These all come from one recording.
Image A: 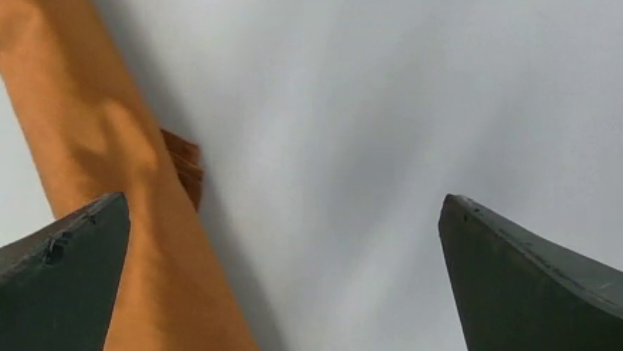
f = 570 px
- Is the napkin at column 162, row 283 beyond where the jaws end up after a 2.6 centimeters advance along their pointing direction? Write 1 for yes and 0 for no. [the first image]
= 0
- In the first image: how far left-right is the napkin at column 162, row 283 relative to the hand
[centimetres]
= 4.8 left
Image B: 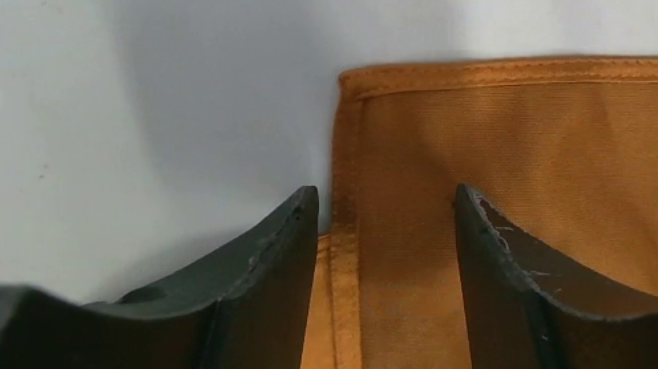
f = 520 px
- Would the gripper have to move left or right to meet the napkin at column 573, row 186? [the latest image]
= right
